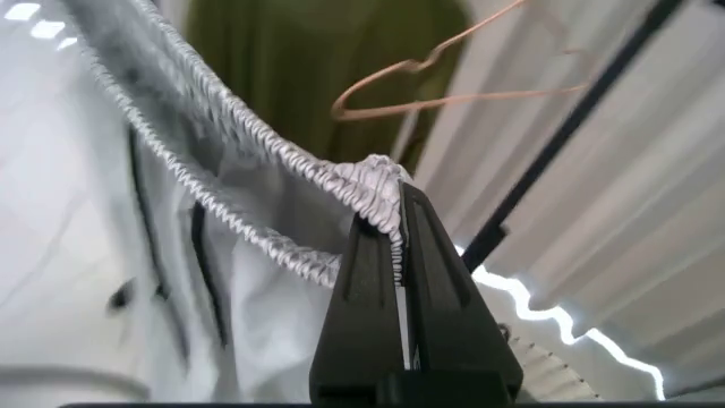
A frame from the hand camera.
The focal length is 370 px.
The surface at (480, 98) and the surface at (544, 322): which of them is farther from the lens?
surface at (544, 322)
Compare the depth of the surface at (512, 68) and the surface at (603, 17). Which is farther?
surface at (512, 68)
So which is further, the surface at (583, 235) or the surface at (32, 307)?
surface at (583, 235)
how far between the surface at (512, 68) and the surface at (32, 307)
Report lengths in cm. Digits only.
148.6
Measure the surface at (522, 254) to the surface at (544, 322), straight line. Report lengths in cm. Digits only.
30.1
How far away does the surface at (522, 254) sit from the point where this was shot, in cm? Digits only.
141.6
